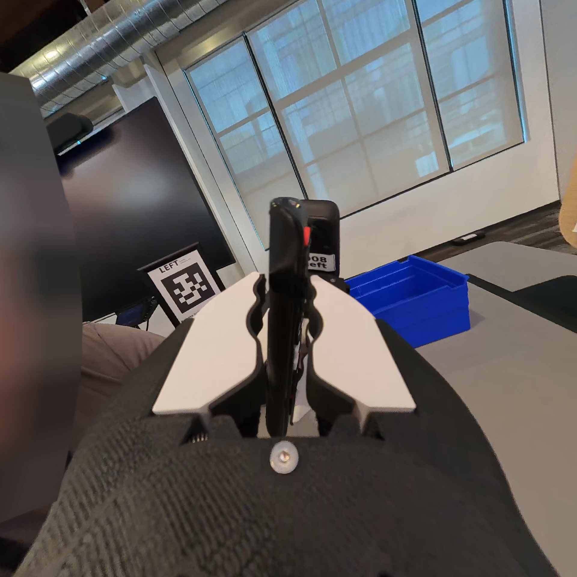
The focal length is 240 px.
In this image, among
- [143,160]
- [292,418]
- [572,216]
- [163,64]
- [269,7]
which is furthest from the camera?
[163,64]

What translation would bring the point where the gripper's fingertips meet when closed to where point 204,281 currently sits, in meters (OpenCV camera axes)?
(-0.345, -0.023, 0.849)

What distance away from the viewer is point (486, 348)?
37.9 cm

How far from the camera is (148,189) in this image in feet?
4.665

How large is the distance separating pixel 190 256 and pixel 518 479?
99.9cm

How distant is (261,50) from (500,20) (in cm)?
225.1

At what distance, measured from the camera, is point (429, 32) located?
230.8 cm

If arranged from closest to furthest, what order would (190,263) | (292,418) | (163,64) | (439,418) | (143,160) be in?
(439,418) < (292,418) < (190,263) < (143,160) < (163,64)

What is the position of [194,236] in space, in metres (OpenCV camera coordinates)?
(-0.580, -0.323, 1.491)

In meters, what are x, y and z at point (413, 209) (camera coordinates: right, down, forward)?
(1.402, -0.892, 2.718)

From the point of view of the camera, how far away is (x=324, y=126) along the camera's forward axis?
260.7cm

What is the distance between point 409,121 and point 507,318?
2920 millimetres

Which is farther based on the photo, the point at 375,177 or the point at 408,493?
the point at 375,177

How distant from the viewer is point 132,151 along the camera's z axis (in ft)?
4.483

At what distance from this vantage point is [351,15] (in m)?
2.308

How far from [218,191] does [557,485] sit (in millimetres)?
3051

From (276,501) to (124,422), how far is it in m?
0.042

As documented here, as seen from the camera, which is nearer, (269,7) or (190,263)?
(190,263)

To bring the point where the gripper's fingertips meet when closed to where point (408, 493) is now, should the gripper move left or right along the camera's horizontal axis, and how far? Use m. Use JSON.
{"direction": "right", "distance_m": 0.024}

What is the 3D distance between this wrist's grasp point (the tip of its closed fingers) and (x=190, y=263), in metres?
0.909

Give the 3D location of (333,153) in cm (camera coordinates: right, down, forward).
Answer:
(49.4, -149.4, 267.8)

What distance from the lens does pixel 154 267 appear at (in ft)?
2.944

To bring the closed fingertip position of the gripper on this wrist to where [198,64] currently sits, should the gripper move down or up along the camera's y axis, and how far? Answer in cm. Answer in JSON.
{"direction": "up", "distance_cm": 230.7}

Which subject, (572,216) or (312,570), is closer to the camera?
(312,570)

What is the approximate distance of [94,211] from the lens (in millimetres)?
1479

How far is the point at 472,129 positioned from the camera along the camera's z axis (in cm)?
251.8

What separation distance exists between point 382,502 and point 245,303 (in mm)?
76
